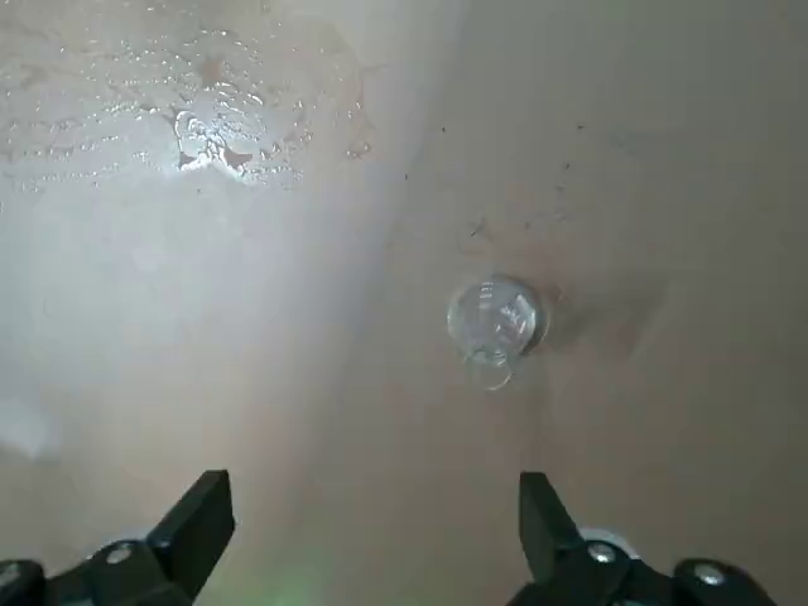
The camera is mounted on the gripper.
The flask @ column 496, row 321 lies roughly 0.348 m from the fingertips.
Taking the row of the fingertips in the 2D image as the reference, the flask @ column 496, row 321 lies above it.
